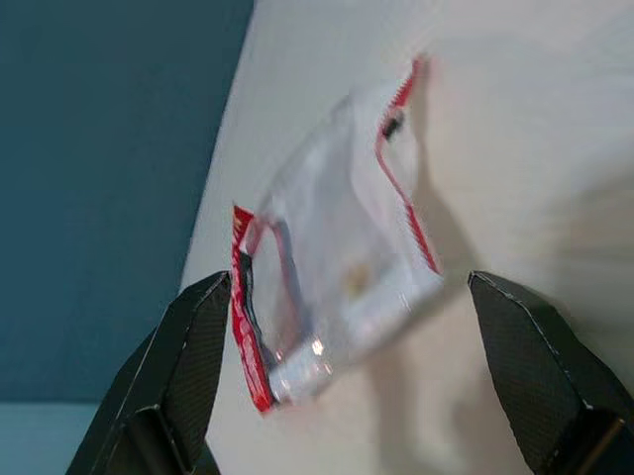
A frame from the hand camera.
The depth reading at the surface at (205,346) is 8.5 centimeters.
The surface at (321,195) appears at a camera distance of 15.6 centimeters.
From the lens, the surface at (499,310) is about 9.3 centimeters away.
